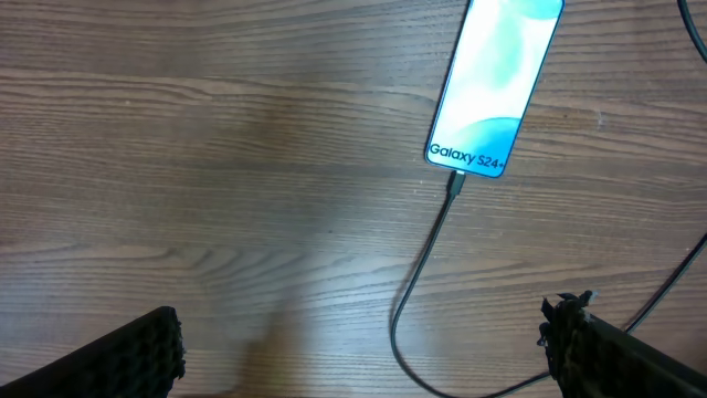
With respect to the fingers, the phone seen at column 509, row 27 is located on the right.
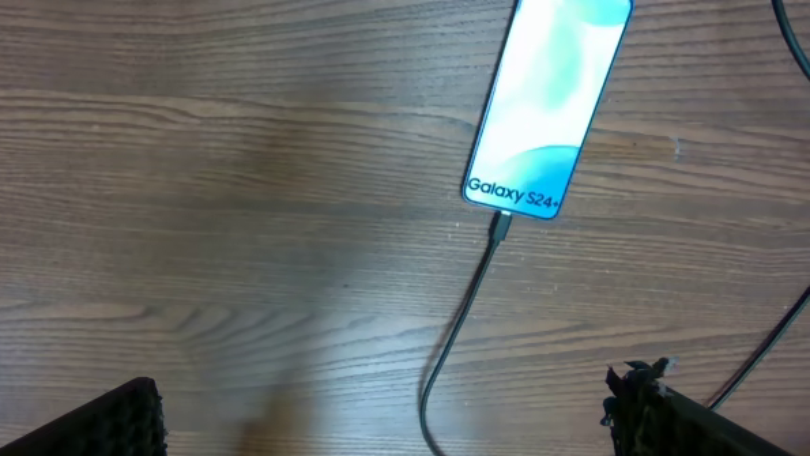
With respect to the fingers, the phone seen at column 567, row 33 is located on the right.
